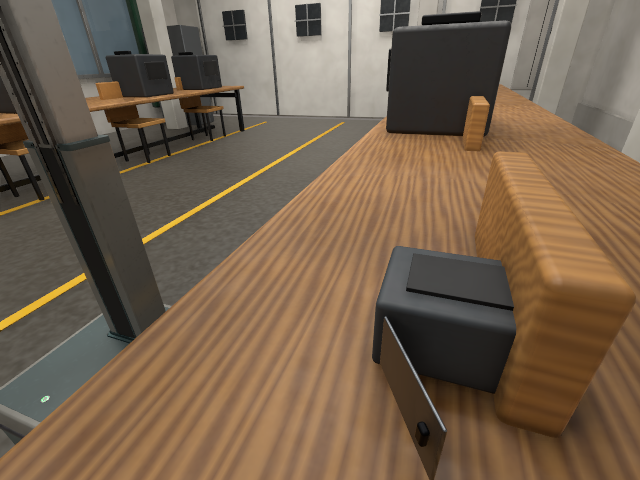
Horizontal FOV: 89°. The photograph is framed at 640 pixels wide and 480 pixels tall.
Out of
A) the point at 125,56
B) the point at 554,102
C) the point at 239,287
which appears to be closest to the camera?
the point at 239,287

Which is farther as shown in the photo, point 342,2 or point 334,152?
point 342,2

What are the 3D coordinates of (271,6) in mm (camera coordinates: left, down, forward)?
(931, -4482, 6246)

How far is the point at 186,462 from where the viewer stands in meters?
0.314

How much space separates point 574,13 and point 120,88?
5731mm

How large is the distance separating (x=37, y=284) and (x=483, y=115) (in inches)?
95.82

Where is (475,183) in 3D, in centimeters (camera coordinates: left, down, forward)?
(-46.9, -17.0, 98.1)

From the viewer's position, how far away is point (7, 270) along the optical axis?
1996 millimetres

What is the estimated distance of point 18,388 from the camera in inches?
37.47

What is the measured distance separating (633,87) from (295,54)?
17.515ft

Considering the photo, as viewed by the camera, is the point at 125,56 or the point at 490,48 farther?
the point at 125,56

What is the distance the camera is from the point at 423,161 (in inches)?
47.39

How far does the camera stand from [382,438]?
329 millimetres

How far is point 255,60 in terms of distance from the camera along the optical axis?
6.823 m

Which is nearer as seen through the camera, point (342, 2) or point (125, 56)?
point (125, 56)

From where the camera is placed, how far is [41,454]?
324mm

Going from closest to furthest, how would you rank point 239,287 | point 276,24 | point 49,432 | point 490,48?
1. point 49,432
2. point 239,287
3. point 490,48
4. point 276,24

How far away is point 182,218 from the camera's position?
8.484ft

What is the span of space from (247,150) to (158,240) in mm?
2616

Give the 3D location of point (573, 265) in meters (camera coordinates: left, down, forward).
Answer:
(-0.212, 0.021, 0.273)

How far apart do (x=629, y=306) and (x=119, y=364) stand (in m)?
0.532

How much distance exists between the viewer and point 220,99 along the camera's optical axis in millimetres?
7503

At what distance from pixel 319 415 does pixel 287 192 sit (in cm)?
280.0
